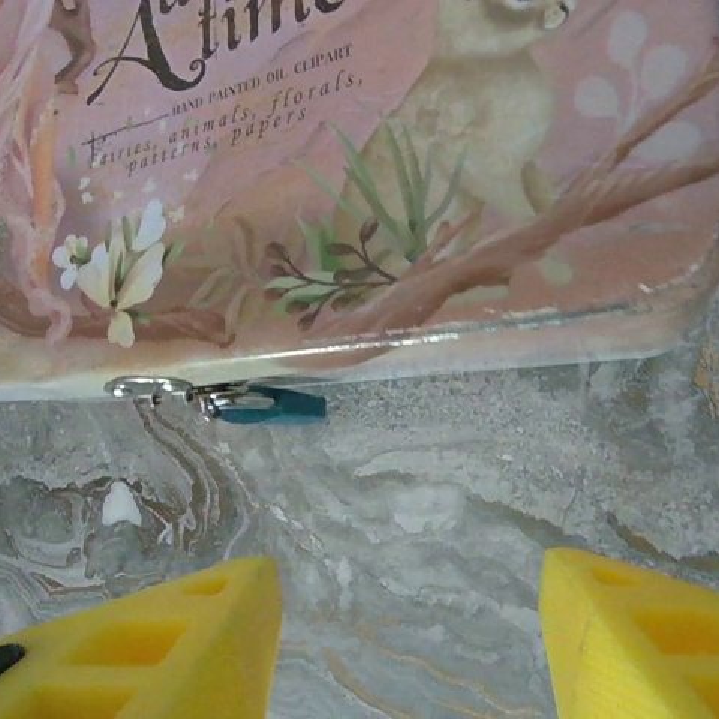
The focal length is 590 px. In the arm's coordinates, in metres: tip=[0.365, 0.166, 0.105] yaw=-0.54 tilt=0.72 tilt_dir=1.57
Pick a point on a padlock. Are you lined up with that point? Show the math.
Padlock: pixel (274, 402)
Where the gripper would land if lowered straight down: (532, 521)
Offset right in the picture ~ -0.062 m
Offset up in the picture ~ 0.036 m
Picture right, in the arm's axes = (cos(yaw), sin(yaw)) = (cos(-0.54), sin(-0.54)) = (0.858, -0.514)
Picture up, in the arm's axes = (-sin(yaw), cos(yaw)) = (0.514, 0.858)
Move = offset right * picture right + offset up * picture up = -0.062 * (0.858, -0.514) + 0.036 * (0.514, 0.858) = (-0.035, 0.063) m
New position = tip + move = (0.365, 0.166) + (-0.035, 0.063) = (0.330, 0.229) m
Distance to move = sqrt((-0.035)**2 + 0.063**2) = 0.072 m
Lined up (within 0.02 m)? 0.072 >= 0.02, so no
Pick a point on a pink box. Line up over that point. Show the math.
Pink box: pixel (373, 180)
Where the gripper would land if lowered straight down: (532, 521)
Offset right in the picture ~ -0.006 m
Offset up in the picture ~ 0.070 m
Picture right, in the arm's axes = (cos(yaw), sin(yaw)) = (cos(-0.54), sin(-0.54)) = (0.858, -0.514)
Picture up, in the arm's axes = (-sin(yaw), cos(yaw)) = (0.514, 0.858)
Move = offset right * picture right + offset up * picture up = -0.006 * (0.858, -0.514) + 0.070 * (0.514, 0.858) = (0.031, 0.063) m
New position = tip + move = (0.365, 0.166) + (0.031, 0.063) = (0.396, 0.229) m
Distance to move = sqrt(0.031**2 + 0.063**2) = 0.070 m
Lined up already (within 0.02 m)? 0.070 >= 0.02, so no
